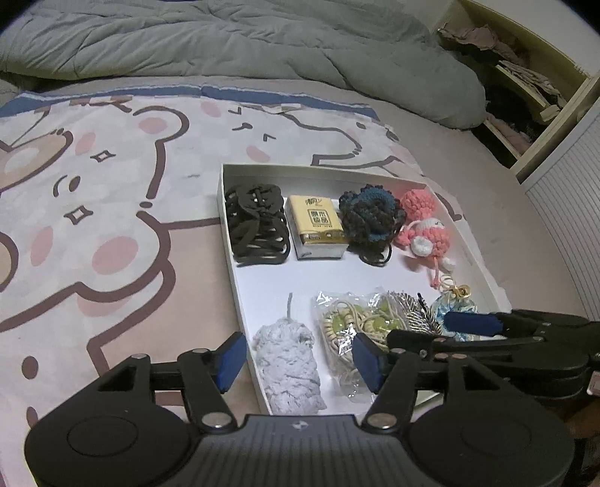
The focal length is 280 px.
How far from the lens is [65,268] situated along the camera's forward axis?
19.9cm

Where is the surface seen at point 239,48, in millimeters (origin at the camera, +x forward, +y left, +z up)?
(494, 142, 532)

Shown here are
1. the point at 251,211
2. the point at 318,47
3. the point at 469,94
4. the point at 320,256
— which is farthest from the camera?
the point at 469,94

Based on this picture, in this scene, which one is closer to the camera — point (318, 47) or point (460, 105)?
point (318, 47)

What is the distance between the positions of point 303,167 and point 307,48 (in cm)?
51.8

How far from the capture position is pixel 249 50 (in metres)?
0.505

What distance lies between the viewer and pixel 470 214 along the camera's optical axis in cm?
54.0

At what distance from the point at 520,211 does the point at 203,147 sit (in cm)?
94.0

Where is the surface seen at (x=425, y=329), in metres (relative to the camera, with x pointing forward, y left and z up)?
(0.255, -0.125, -0.056)

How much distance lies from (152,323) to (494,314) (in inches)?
11.56

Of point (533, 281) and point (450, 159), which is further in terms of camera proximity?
point (450, 159)

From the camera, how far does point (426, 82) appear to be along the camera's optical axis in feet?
2.450

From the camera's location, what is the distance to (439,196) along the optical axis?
443mm

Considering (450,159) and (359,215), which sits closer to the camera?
(359,215)

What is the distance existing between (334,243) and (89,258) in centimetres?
25.4

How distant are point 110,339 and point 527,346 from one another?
0.959ft

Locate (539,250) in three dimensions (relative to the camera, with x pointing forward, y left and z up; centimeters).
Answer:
(62.9, -74.7, 7.1)

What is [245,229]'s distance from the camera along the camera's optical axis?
0.259m

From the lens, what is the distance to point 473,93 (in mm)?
781

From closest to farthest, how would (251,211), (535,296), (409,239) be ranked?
(251,211) → (409,239) → (535,296)

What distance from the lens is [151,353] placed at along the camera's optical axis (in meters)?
0.199

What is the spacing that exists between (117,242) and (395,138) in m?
0.574

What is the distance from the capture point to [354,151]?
1.520 ft
